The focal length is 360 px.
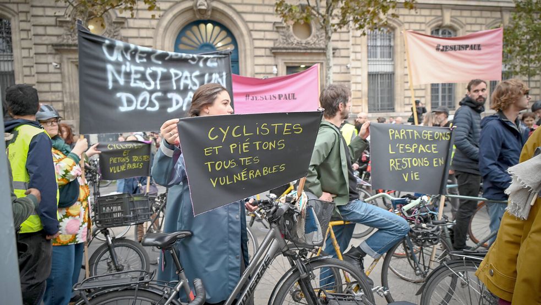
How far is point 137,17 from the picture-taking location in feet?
51.0

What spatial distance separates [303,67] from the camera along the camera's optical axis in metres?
17.8

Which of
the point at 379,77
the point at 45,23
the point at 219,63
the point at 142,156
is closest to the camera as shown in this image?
the point at 219,63

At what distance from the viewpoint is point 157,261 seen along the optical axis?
4617mm

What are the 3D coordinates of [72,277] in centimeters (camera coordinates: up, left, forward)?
(-118, 187, 339)

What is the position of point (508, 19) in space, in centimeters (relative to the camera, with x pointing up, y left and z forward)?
(746, -1332, 2009)

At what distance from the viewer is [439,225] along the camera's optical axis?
3234 mm

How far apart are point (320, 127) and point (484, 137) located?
1702 millimetres

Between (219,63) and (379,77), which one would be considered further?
(379,77)

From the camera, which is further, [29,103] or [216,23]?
[216,23]

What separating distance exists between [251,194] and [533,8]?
69.2 ft

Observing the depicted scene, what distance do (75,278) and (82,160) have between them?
117cm

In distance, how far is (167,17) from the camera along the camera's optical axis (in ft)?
52.5

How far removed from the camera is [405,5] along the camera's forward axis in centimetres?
1112

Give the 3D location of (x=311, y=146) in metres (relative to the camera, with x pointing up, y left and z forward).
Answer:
(0.04, -0.29, 2.57)

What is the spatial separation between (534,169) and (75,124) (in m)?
17.1

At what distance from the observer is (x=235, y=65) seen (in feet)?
57.1

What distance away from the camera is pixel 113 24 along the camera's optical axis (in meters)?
15.5

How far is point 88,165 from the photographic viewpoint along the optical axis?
4559 millimetres

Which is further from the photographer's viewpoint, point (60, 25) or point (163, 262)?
point (60, 25)

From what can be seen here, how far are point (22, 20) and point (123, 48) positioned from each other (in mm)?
15183

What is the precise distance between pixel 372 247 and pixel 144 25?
15464mm

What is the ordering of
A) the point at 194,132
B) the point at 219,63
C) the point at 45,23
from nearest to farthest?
the point at 194,132 < the point at 219,63 < the point at 45,23
